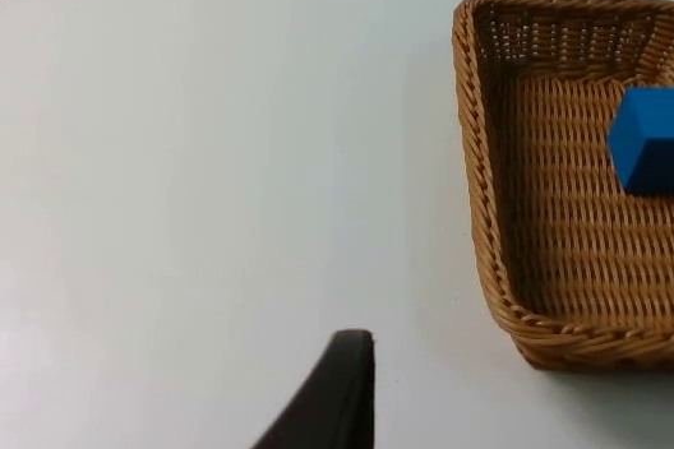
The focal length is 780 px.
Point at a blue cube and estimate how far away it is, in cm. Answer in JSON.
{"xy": [665, 139], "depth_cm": 49.3}
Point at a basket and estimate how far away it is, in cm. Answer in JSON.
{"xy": [603, 278], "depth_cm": 48.2}
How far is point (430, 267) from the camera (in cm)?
48.5
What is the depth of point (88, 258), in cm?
46.7
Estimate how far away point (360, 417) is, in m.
0.08
